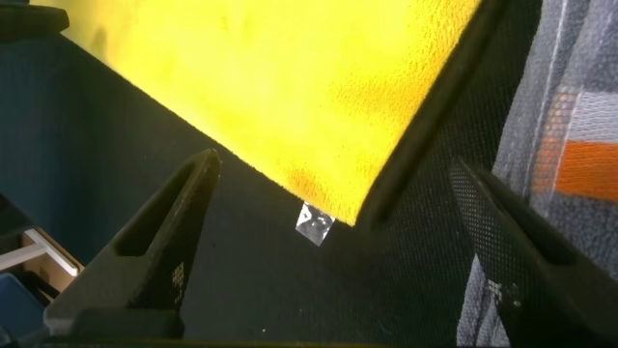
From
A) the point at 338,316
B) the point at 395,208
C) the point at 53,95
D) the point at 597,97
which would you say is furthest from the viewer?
the point at 53,95

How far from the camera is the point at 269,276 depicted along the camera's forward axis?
20.2cm

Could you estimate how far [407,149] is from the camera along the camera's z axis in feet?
0.474

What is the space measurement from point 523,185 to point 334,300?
0.390 ft

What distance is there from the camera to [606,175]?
3.60 inches

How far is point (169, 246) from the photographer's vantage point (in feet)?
0.266

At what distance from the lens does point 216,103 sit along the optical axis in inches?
7.26

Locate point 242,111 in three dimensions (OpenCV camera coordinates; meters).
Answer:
(-0.036, -0.037, 0.178)

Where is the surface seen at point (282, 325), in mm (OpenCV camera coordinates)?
(-16, 98, 207)

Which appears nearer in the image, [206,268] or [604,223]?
[604,223]

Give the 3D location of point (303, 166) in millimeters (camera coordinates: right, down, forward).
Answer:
(-2, -6, 168)

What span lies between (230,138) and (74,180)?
0.189m

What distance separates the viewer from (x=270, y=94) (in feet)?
0.547

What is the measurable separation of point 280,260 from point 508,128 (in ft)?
0.460

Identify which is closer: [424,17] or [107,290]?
[107,290]

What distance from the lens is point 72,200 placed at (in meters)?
0.286

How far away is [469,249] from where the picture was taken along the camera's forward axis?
0.145 meters

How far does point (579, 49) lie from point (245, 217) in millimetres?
173

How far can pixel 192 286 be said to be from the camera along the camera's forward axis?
23.9 cm

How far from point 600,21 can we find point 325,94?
3.87 inches

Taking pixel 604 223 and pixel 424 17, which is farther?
pixel 424 17

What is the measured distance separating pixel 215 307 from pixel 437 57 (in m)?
0.216

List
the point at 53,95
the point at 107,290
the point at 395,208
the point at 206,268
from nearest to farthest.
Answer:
1. the point at 107,290
2. the point at 395,208
3. the point at 206,268
4. the point at 53,95
